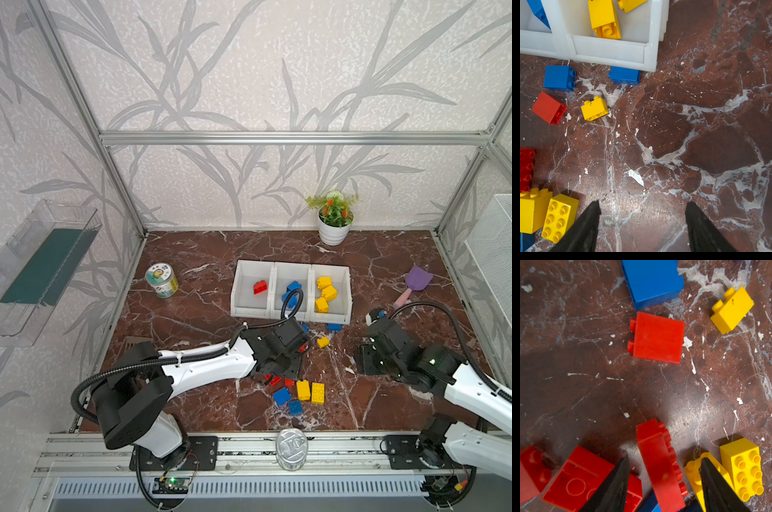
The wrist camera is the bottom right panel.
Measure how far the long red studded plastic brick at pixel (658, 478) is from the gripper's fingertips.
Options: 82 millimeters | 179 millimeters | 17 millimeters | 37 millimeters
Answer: 17 millimeters
